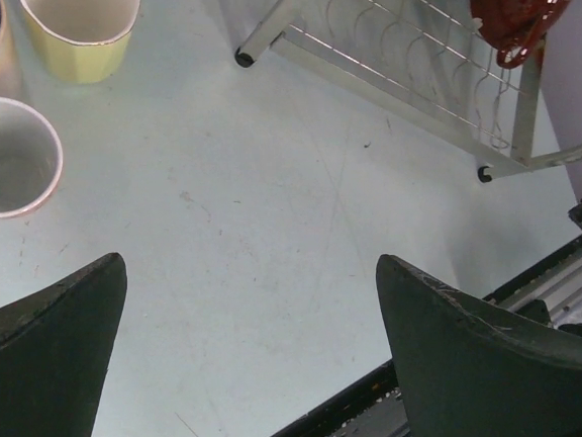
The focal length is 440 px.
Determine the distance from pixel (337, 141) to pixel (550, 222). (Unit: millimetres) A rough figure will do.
397 mm.
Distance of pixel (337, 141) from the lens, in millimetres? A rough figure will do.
527 mm.
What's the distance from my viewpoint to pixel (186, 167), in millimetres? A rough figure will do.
436 mm.
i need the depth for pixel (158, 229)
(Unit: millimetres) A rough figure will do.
419 mm.
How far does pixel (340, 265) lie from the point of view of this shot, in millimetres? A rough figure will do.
515 mm.
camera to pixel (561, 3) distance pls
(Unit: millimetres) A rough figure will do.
535 mm.
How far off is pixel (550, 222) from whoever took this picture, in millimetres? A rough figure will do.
702 mm.
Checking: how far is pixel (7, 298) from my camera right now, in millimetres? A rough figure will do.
353 mm.
